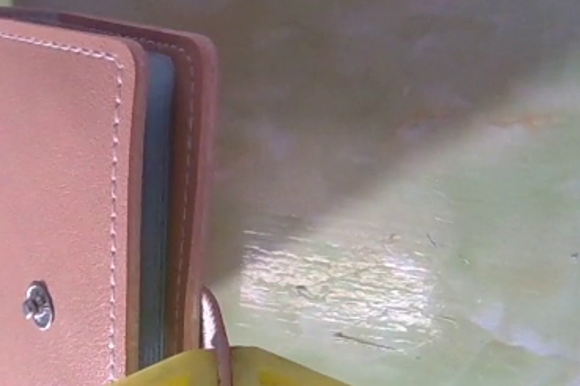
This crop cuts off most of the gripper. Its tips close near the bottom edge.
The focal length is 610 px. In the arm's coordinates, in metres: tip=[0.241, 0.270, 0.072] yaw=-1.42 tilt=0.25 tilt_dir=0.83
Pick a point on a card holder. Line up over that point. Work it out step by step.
Card holder: pixel (76, 209)
Where the gripper would land: (261, 228)
Error right in the image ≈ -0.025 m
Error up in the image ≈ 0.024 m
Image right, in the arm's axes = (cos(yaw), sin(yaw)) = (cos(-1.42), sin(-1.42)) = (0.150, -0.989)
Image up, in the arm's axes = (-sin(yaw), cos(yaw)) = (0.989, 0.150)
Move = error right × image right + error up × image up = -0.025 × (0.150, -0.989) + 0.024 × (0.989, 0.150) = (0.020, 0.028) m
Target = tip + move = (0.241, 0.270) + (0.020, 0.028) = (0.261, 0.298) m
Length of the move = √(0.020² + 0.028²) = 0.034 m
Lined up to begin with (within 0.02 m)? 0.034 ≥ 0.02, so no
